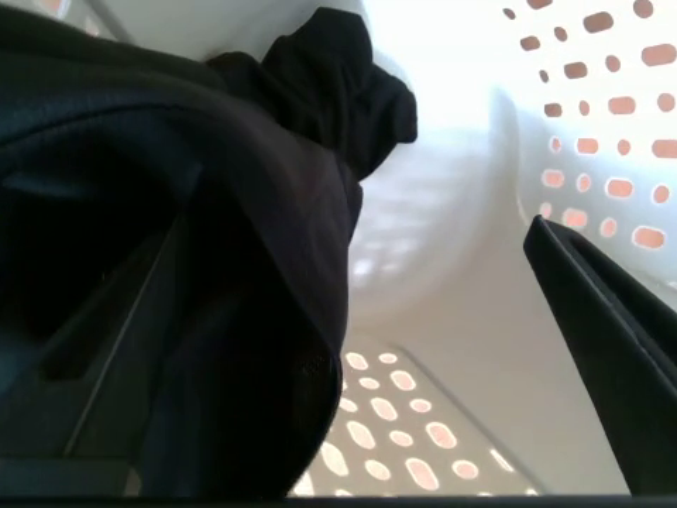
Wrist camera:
Can you tell if the spot at pixel (511, 450) is more than 50 centimetres away from the camera? Answer: No.
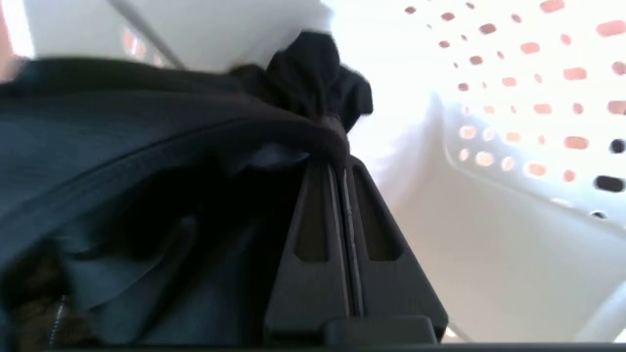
Can you tell if the spot at pixel (499, 219) is more than 70 centimetres away from the camera? Answer: No.
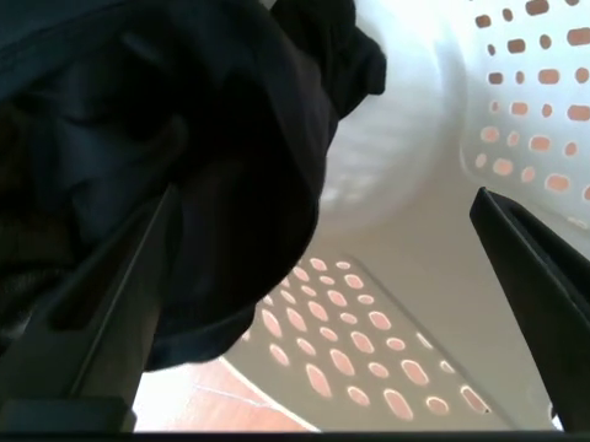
Can you tell if the spot at pixel (47, 168) is more than 32 centimetres away from the camera? Answer: No.
